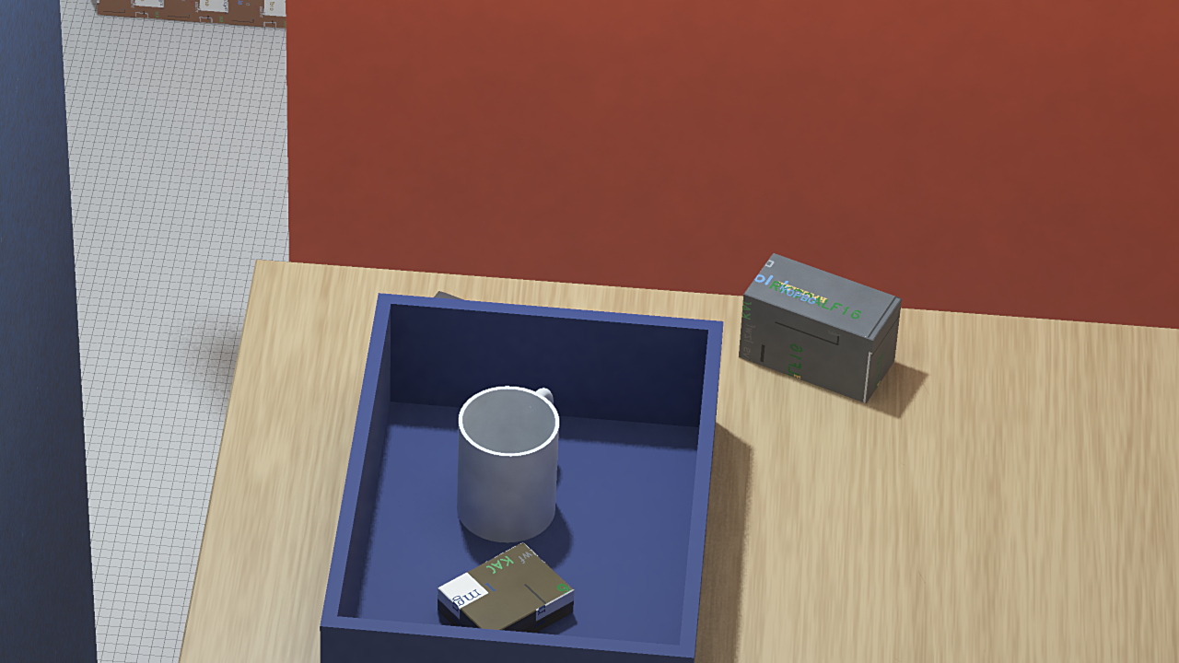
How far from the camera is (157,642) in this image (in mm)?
4550

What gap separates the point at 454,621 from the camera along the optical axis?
368.1 centimetres

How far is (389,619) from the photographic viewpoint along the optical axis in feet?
12.107

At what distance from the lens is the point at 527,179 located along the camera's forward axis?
4.342 metres

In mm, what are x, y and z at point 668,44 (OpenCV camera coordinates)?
(75, -275, 4215)

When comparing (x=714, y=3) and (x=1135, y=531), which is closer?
(x=1135, y=531)

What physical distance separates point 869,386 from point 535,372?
0.300m

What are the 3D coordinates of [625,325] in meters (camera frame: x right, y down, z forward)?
(0.031, -0.005, 3.800)

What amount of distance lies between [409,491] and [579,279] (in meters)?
0.668

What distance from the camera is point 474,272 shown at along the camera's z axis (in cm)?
443.0

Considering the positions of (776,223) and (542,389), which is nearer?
(542,389)

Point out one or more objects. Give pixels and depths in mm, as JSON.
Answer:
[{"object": "mug", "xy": [507, 463], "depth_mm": 3698}]

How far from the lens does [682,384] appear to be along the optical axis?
12.604 feet

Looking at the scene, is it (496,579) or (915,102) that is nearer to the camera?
(496,579)

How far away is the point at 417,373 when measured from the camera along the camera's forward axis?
385.9 centimetres

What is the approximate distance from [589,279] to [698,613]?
2.715 ft

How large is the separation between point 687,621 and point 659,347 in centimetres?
35.2

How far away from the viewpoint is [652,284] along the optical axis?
174.20 inches
